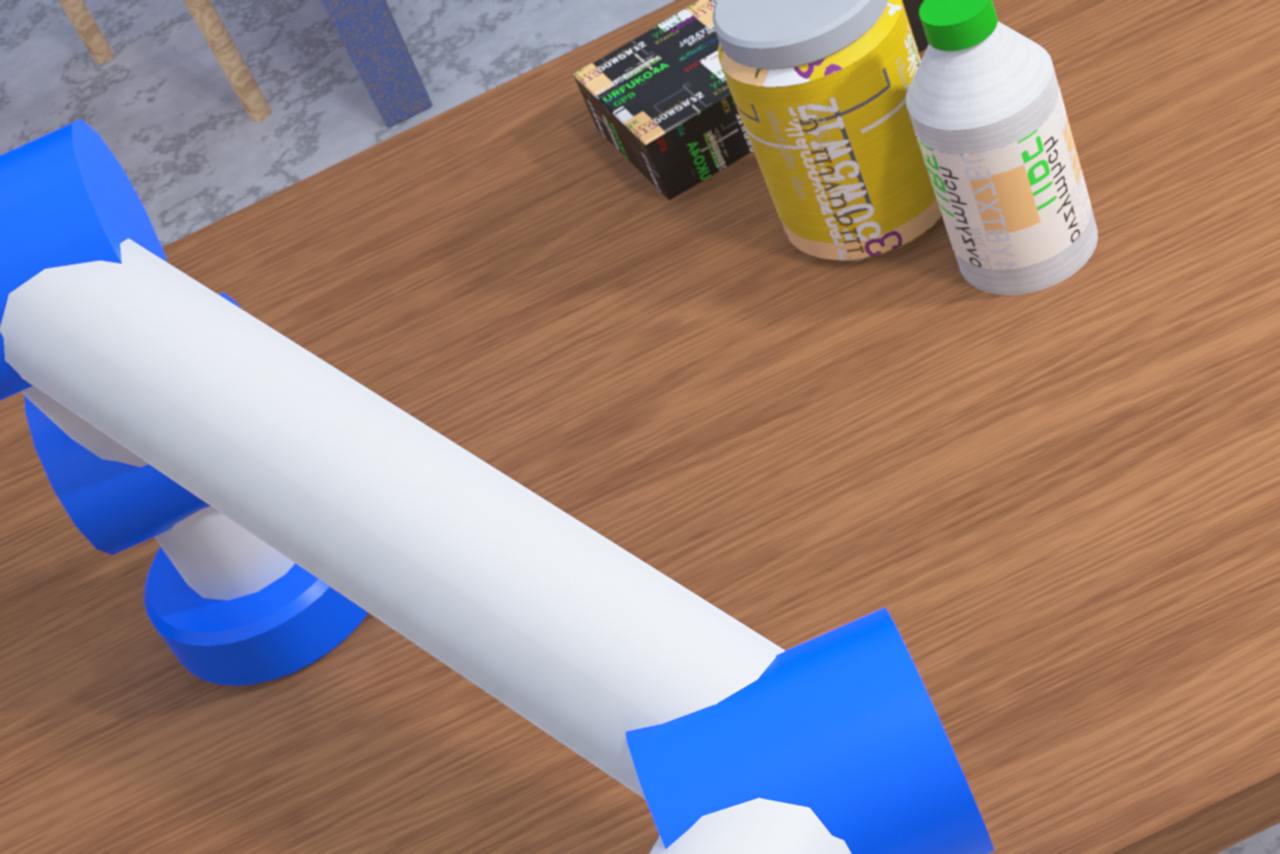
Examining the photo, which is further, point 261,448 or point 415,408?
point 415,408

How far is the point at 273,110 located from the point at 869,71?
1.82 metres

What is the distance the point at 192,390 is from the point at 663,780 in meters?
0.21

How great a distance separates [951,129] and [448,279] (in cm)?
31.7

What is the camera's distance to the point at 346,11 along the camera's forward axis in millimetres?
2460

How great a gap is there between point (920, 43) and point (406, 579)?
21.20 inches

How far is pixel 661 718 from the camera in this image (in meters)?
0.67

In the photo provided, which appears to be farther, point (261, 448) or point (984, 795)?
point (984, 795)

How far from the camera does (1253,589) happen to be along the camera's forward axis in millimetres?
815

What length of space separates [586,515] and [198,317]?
25.9cm

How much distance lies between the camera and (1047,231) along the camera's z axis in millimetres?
956

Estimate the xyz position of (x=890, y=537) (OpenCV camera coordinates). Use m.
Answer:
(0.101, 0.045, 0.897)

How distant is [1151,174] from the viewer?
1.00 m

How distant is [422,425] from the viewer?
0.75 meters

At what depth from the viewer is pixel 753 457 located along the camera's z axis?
960 mm

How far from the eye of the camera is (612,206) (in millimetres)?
1135

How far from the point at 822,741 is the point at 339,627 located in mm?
360

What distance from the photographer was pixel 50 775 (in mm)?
969

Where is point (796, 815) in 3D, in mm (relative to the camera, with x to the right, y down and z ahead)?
(45, 112, 642)

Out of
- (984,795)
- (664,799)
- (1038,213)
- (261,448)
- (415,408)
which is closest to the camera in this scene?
(664,799)

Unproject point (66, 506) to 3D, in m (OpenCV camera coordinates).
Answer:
(-0.231, 0.032, 0.896)

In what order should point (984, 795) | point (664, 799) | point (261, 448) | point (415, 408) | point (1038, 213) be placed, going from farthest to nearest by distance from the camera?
1. point (415, 408)
2. point (1038, 213)
3. point (984, 795)
4. point (261, 448)
5. point (664, 799)

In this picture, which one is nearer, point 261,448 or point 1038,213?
point 261,448
